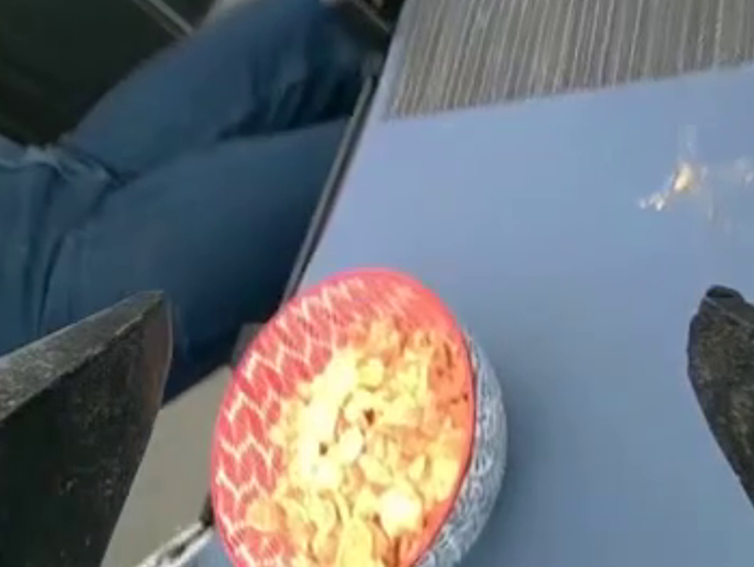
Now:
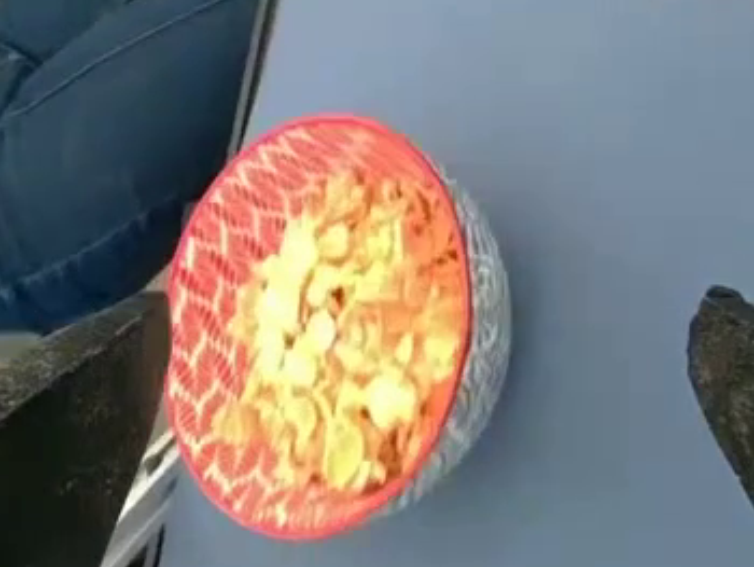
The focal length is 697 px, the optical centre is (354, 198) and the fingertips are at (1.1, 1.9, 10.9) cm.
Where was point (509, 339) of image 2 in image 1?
[503, 469]
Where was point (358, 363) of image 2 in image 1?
[377, 474]
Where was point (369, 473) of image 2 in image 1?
out of view
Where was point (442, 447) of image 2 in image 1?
[437, 551]
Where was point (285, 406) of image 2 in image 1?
[310, 506]
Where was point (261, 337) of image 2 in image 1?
[299, 444]
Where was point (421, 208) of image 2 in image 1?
[444, 355]
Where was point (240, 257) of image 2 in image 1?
[289, 375]
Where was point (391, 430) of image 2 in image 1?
[395, 537]
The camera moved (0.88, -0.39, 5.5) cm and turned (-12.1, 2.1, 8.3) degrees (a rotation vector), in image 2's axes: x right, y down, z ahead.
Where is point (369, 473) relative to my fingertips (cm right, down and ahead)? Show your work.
Match in image 1: out of view, so can't triangulate
Depth by eye ≈ 18.2 cm
Right of the camera = (x − centre x) × depth ÷ focal length = (369 − 354) × 18.2 ÷ 697 = 0.4 cm
Down from the camera = (y − centre y) × depth ÷ focal length = (473 − 198) × 18.2 ÷ 697 = 7.2 cm
Offset = (right, down, depth) − fingertips = (0.4, 7.2, 18.2) − (1.1, 1.9, 10.9) = (-0.7, 5.3, 7.3) cm
Between the fingers? no
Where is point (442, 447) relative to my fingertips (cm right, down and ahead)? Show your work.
Match in image 1: (437, 551)
Lens distortion: small
Corrected for the turn = (437, 551) rotated by (12.1, -2.1, -8.3) degrees = (442, 369)
Shift in y = 369 − 447 = -78 px
Pixels from centre = 369 − 198 = 171 px
Depth = (focal length × move down − pixels from centre × move ahead) ÷ shift = (697 × (-0.39) − 171 × 5.5) ÷ (-78) = (-271.83 − 940.5) ÷ (-78) = -1212.33 ÷ (-78) = 15.5 cm
Right of the camera = (x − centre x) × depth ÷ focal length = (442 − 354) × 15.5 ÷ 697 = 2.0 cm
Down from the camera = (y − centre y) × depth ÷ focal length = (447 − 198) × 15.5 ÷ 697 = 5.5 cm
Offset = (right, down, depth) − fingertips = (2.0, 5.5, 15.5) − (1.1, 1.9, 10.9) = (0.9, 3.6, 4.6) cm
Between the fingers? no
